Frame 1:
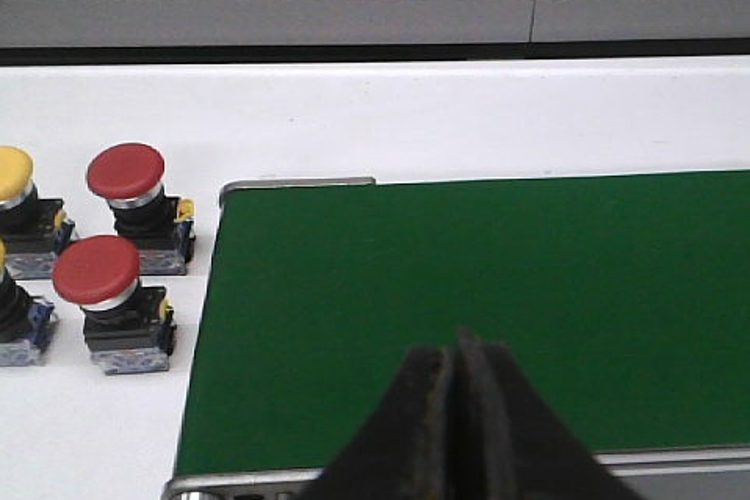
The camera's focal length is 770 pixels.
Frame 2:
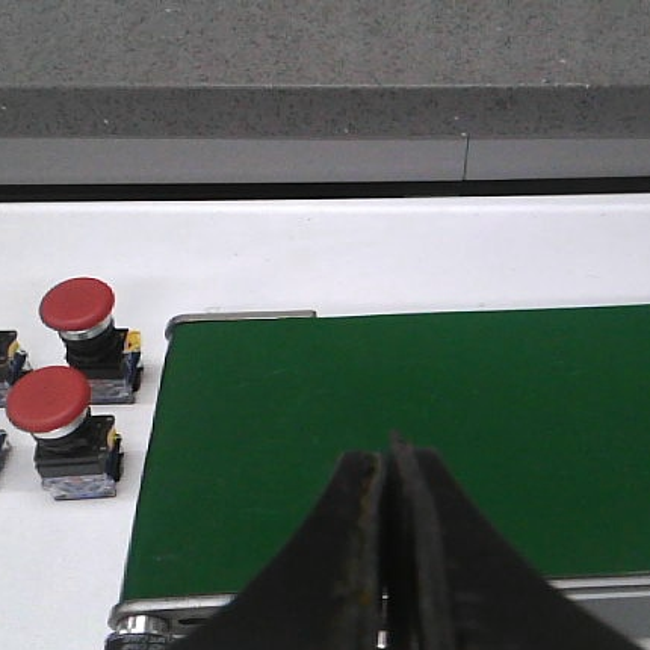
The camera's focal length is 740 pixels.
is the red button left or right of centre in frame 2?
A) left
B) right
A
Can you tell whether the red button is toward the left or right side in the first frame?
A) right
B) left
B
